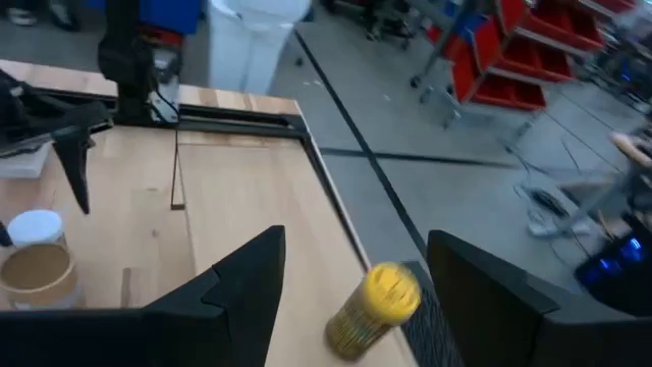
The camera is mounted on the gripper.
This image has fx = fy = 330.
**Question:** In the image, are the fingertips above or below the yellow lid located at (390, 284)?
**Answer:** Above

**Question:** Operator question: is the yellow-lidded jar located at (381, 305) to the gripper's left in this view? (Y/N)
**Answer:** N

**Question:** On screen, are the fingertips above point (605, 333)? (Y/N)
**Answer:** Y

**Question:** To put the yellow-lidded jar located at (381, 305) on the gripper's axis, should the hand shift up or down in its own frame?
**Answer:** Down

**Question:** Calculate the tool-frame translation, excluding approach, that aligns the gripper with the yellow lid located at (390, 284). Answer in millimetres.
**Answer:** 42mm to the right, 119mm down

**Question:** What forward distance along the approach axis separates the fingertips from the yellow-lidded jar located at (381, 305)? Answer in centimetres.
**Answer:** Around 12.0cm

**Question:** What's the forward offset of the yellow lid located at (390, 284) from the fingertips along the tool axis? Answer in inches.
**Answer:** Around 5.4in

